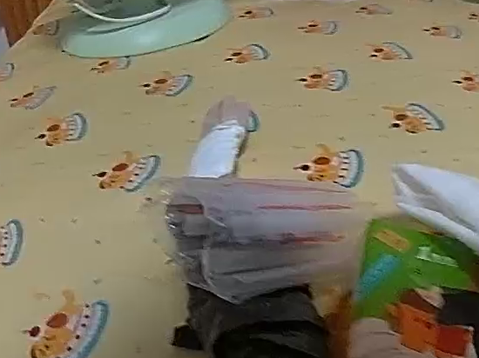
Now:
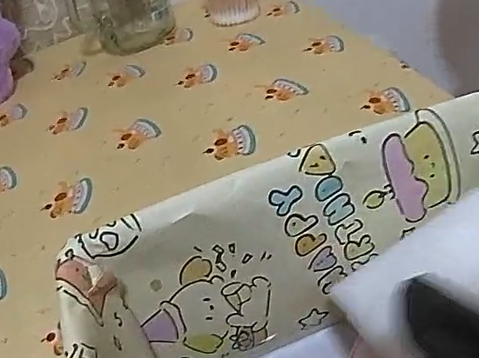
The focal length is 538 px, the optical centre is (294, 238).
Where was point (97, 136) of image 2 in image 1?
out of view
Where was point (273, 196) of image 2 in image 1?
out of view
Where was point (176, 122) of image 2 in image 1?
out of view
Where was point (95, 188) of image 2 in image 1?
out of view
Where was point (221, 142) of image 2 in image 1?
out of view
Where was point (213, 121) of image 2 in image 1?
out of view
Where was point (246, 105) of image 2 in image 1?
out of view
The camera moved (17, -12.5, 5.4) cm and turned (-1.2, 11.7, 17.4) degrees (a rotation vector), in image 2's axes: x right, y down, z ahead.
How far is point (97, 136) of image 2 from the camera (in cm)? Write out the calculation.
Match in image 1: out of view, so can't triangulate
Depth ≈ 39.5 cm
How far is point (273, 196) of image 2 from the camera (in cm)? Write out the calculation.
Match in image 1: out of view, so can't triangulate
Depth ≈ 17.3 cm
